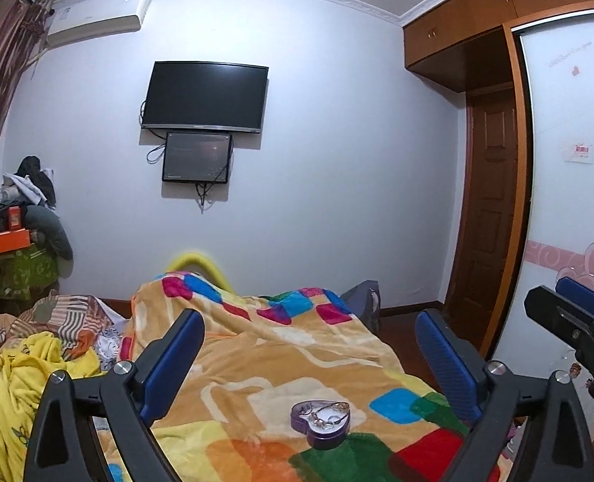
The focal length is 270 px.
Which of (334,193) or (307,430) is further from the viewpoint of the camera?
(334,193)

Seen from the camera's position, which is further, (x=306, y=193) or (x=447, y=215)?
(x=447, y=215)

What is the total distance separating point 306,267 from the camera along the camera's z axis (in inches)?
69.90

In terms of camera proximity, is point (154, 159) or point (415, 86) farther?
point (415, 86)

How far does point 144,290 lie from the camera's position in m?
0.747

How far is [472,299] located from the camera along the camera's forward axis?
1.810 m

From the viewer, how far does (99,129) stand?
1.222m

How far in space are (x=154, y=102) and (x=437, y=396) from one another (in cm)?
177.0

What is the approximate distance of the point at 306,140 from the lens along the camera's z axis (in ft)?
5.260

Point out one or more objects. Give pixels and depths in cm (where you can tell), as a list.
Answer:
- crumpled yellow cloth [17, 392]
- purple heart-shaped tin [321, 423]: 35.3 cm
- orange blanket [266, 375]: 49.0 cm
- air conditioner [96, 18]

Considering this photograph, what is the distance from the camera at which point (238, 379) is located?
473mm

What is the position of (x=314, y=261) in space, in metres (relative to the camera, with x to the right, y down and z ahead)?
(0.116, 0.139, 1.783)

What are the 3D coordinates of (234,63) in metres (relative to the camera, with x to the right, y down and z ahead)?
(-0.383, -1.047, 1.311)

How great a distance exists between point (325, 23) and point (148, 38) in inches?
48.44

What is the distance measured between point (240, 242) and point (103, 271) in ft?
3.122

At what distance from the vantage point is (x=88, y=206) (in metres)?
1.296

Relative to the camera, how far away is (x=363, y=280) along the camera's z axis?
1.925 m

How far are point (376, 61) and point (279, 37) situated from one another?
0.739m
